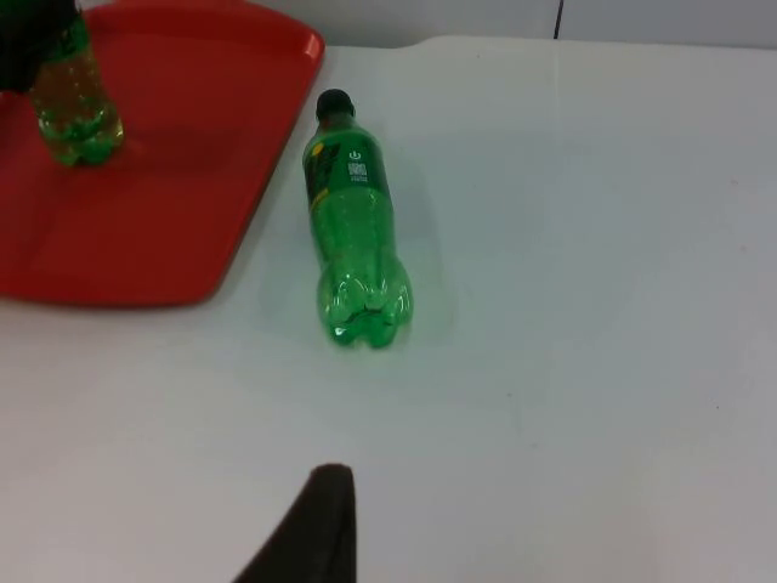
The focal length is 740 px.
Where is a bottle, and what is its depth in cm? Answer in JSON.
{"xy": [366, 296], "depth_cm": 45.7}
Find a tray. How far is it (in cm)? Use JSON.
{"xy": [209, 79], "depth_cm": 68.3}
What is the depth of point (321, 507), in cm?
9.8
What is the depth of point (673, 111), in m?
0.650
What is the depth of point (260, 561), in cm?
8.5
